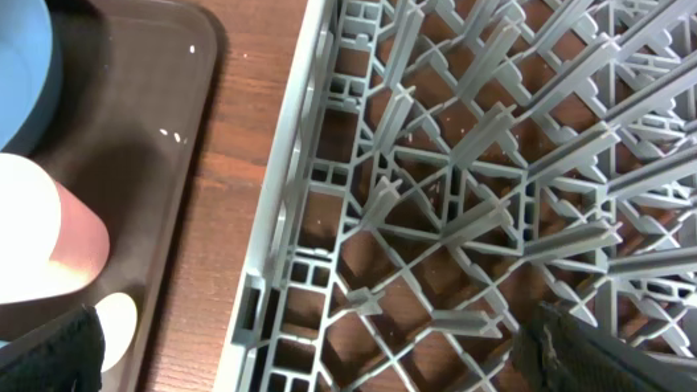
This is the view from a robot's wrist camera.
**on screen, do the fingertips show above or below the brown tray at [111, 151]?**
below

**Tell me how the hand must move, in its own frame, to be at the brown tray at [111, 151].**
0.142 m to the left, 0.036 m down, 0.219 m forward

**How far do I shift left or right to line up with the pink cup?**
0.144 m to the left

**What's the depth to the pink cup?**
0.204 m

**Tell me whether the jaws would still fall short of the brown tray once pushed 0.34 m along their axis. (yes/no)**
no

